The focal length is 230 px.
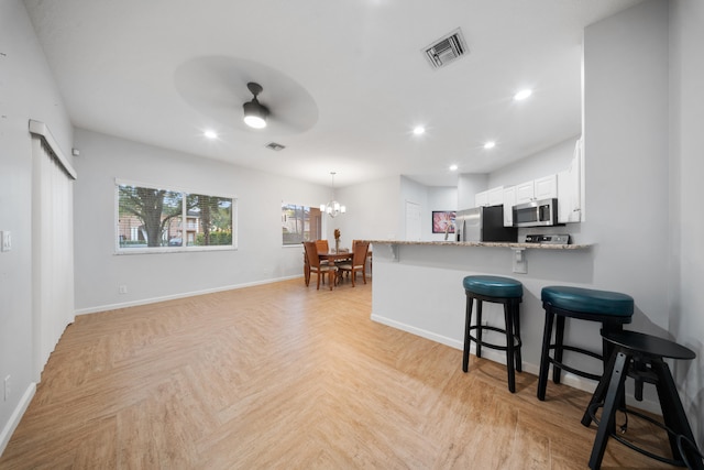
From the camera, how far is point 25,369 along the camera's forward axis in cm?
148

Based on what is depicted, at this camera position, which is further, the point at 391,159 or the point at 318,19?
the point at 391,159

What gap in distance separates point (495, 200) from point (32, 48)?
18.7 feet

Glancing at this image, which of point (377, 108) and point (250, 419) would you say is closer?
point (250, 419)

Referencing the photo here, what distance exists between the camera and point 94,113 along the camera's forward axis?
277cm

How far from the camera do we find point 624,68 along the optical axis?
149cm

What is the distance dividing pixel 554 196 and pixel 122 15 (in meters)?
4.73

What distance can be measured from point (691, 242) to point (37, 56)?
14.5 feet

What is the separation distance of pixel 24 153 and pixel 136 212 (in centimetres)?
248

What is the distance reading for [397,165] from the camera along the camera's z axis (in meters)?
4.82

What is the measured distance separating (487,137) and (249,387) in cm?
418

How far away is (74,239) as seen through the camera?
121 inches

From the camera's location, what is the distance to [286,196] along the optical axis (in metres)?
5.61

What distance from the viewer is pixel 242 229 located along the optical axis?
15.8 ft

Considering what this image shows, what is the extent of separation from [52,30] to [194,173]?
103 inches

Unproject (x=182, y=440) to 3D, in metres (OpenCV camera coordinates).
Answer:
(-0.92, 1.11, 1.23)

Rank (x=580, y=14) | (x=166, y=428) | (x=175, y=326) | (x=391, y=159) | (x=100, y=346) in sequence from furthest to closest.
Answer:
(x=391, y=159), (x=175, y=326), (x=100, y=346), (x=580, y=14), (x=166, y=428)

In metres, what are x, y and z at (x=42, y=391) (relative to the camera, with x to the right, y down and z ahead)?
(-2.17, 1.10, 1.59)

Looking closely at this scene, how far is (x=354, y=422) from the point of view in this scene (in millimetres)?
1345

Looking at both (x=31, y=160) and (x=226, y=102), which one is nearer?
(x=31, y=160)

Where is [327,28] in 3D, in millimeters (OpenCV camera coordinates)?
(-179, -1493, 1638)

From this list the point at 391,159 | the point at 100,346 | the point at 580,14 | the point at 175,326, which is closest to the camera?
the point at 580,14

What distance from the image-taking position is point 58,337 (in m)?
2.36
